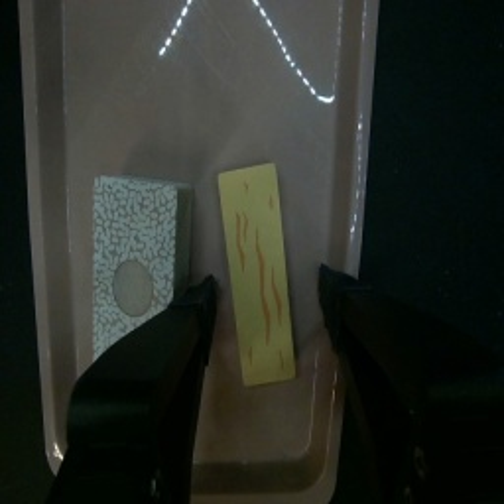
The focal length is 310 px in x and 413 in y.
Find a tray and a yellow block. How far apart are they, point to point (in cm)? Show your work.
Tray: pixel (298, 119), depth ≈ 14.0 cm
Yellow block: pixel (256, 266), depth ≈ 13.9 cm
Gap across the image ≈ 5.4 cm
Depth gap = 14.0 - 13.9 = 0.1 cm
Distance = √(gap across the image² + depth gap²) = √(5.4² + 0.1²) = 5.4 cm
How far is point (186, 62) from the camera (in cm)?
14.0
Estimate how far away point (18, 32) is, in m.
0.144
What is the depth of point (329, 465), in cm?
14.9
